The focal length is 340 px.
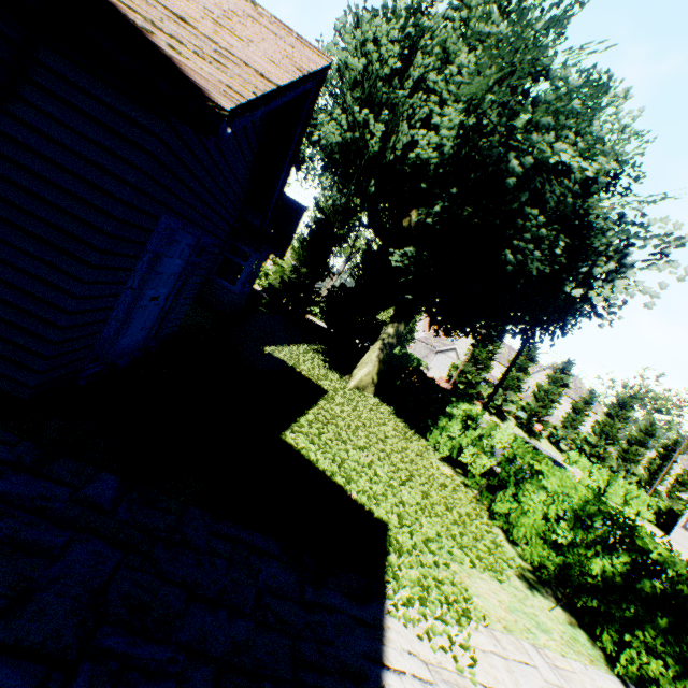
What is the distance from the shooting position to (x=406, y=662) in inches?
117

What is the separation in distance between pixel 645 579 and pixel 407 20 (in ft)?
38.9

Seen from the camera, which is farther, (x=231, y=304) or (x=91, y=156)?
(x=231, y=304)

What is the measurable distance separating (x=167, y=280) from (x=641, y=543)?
7.89 meters

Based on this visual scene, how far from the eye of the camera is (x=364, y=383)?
13.1 m

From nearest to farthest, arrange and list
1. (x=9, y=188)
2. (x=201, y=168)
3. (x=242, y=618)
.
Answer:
1. (x=242, y=618)
2. (x=9, y=188)
3. (x=201, y=168)

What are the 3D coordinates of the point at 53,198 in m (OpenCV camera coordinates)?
(-2.61, -1.31, 3.08)

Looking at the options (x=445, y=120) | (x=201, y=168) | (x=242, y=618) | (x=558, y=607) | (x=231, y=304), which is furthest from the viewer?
(x=231, y=304)

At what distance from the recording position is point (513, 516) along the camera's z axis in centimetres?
690

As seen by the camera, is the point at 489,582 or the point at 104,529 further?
the point at 489,582

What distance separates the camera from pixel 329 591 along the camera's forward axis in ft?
10.6

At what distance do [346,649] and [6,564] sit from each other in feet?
8.04

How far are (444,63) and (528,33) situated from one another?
6.67 feet

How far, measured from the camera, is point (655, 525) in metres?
28.6

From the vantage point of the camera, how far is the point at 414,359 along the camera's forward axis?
55.9m

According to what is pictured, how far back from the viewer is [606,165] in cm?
670

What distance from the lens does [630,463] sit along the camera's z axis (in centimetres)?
4847

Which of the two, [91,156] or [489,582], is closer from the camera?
[91,156]

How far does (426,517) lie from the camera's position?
5859 millimetres

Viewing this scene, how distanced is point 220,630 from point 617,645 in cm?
559

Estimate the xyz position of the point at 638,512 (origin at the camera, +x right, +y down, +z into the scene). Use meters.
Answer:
(23.74, 13.59, 27.78)

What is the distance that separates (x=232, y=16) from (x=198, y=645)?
19.9ft

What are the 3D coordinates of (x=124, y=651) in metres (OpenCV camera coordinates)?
(-1.28, 1.79, 2.00)
